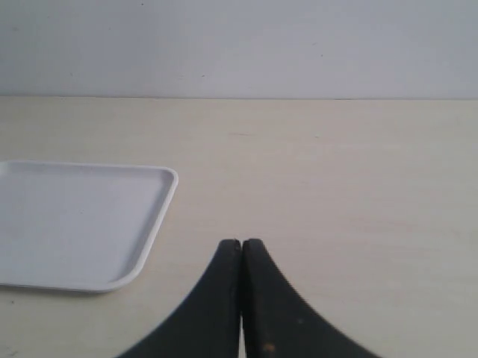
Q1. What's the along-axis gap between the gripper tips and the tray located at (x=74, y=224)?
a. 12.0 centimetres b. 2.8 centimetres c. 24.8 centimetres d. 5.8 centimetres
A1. c

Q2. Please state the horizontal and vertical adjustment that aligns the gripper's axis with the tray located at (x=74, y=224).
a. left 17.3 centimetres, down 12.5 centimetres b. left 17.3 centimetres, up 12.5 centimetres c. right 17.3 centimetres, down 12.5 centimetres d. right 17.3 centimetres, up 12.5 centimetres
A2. a

